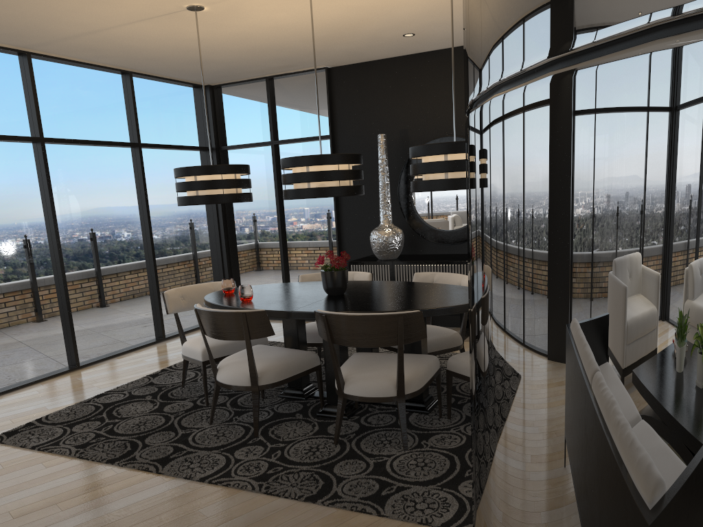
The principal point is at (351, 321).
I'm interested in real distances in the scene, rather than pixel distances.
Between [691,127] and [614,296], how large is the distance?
7 centimetres

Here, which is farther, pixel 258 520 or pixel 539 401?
pixel 258 520

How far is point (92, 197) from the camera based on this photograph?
224 inches

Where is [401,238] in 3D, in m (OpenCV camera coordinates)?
(0.50, -0.82, 5.99)

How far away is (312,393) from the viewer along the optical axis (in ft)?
14.4

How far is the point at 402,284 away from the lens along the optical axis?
4.37 meters

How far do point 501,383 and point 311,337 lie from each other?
4244mm

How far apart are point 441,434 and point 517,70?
339cm

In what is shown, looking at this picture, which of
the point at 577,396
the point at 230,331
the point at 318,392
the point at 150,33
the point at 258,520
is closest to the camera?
the point at 577,396

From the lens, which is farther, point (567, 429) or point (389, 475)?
point (389, 475)

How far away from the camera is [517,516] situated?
353 mm

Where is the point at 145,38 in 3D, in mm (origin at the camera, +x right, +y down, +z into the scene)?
(-1635, -2255, 4819)

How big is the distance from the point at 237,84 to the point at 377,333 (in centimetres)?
476

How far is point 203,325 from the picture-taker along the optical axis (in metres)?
3.76

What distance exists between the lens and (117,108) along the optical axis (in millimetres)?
5892

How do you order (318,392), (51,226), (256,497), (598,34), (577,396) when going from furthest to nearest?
1. (51,226)
2. (318,392)
3. (256,497)
4. (577,396)
5. (598,34)

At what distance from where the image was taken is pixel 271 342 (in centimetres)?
607

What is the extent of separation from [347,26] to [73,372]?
381cm

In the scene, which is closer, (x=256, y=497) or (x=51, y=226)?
(x=256, y=497)

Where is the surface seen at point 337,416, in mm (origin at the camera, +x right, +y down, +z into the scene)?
(-81, 547, 3502)

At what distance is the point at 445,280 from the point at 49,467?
290cm

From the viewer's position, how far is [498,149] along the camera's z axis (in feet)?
1.09

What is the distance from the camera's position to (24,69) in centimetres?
503
